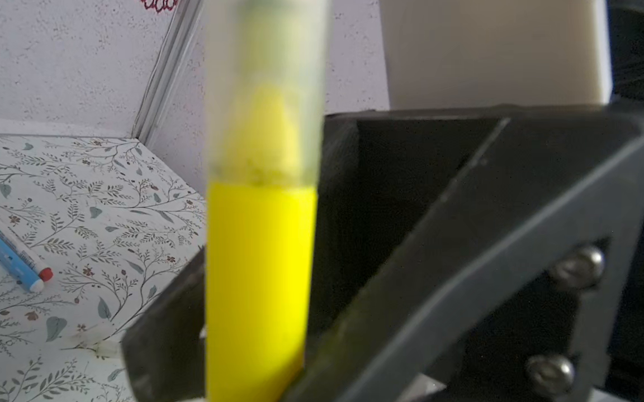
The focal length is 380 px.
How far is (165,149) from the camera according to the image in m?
0.86

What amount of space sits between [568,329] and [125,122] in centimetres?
90.5

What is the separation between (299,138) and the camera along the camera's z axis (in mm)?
48

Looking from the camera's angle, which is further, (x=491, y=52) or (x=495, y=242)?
(x=491, y=52)

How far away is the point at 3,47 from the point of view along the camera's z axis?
0.52m

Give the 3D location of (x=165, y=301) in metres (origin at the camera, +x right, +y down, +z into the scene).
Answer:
(-0.030, 0.018, 0.066)

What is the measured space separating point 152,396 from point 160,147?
88.8 centimetres

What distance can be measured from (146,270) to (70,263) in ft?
0.33

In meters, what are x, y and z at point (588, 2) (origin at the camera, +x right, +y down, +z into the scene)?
(0.050, -0.035, 0.089)

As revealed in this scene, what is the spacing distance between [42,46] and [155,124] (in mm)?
299

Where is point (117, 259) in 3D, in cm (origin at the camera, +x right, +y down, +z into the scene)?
(-28.3, 7.5, 47.2)

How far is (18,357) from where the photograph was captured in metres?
0.29

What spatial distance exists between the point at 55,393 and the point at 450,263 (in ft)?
1.24

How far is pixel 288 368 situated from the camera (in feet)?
0.17

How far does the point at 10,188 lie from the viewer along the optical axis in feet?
1.48

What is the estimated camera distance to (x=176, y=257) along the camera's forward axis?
0.56 meters

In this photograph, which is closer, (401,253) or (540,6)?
(401,253)

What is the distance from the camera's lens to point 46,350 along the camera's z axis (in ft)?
1.02

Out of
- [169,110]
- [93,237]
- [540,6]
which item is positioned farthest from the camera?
[169,110]

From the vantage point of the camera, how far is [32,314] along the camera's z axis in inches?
13.02

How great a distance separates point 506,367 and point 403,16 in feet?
0.27

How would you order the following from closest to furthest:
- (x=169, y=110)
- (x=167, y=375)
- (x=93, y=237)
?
(x=167, y=375) < (x=93, y=237) < (x=169, y=110)
